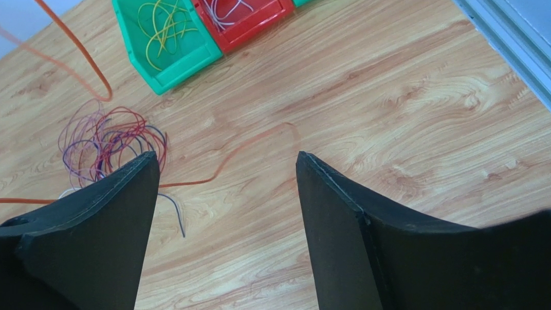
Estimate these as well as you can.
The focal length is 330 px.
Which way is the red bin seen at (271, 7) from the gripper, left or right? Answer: right
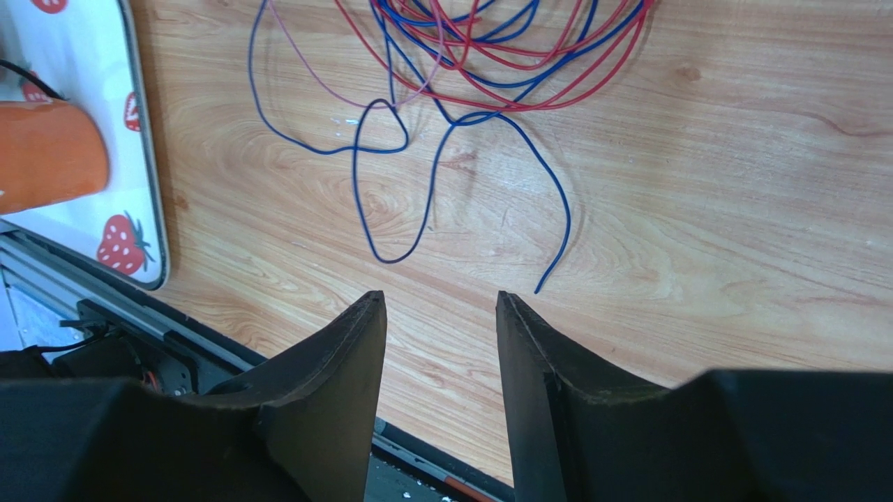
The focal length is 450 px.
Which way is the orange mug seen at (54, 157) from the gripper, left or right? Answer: left
